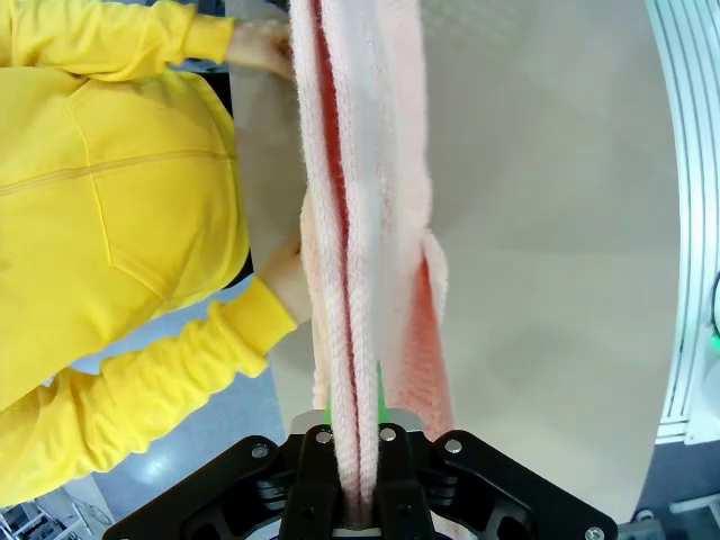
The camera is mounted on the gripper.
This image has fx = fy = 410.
Based on this photo, what's the distance between pixel (x=248, y=106) and pixel (x=75, y=201), in centimeters? A rough figure will do. It's about 29 centimetres.
Is pixel (x=75, y=201) farther from the camera than pixel (x=622, y=351)? no
How far back from the lens is pixel (x=451, y=280), in centimeters? A rough figure will do. About 51 centimetres.
Depth comparison between pixel (x=182, y=263) and pixel (x=110, y=113): which is farther? That's pixel (x=182, y=263).
How far from the camera would you say pixel (x=248, y=106) is, in centimeters? A rough figure will do. I'd say 55 centimetres.
Say the depth of pixel (x=551, y=437). [centimeters] A rough figure will do. Its depth is about 51 centimetres.
